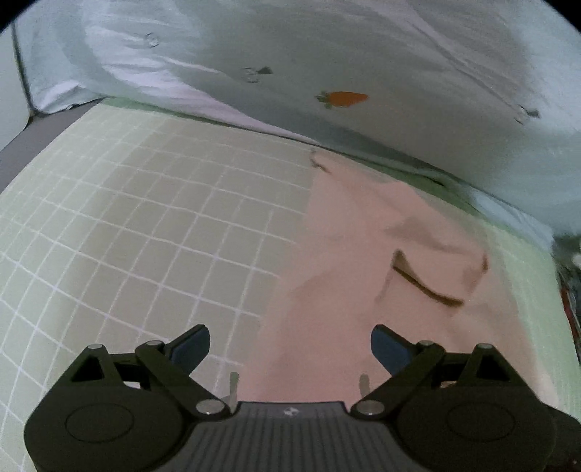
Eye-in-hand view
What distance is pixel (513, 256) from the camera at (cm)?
roughly 39.1 cm

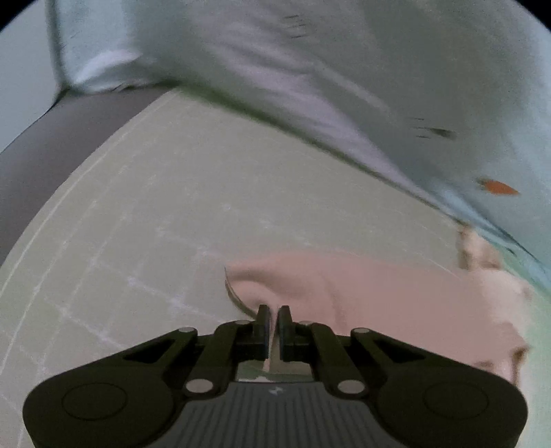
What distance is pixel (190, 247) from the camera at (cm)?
roughly 19.7 cm

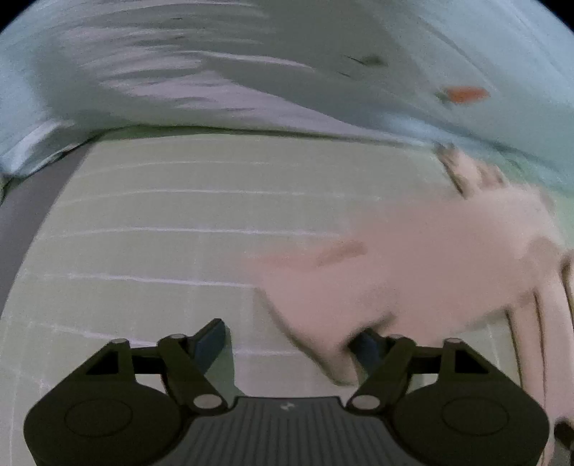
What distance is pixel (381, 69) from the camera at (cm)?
roughly 23.7 cm

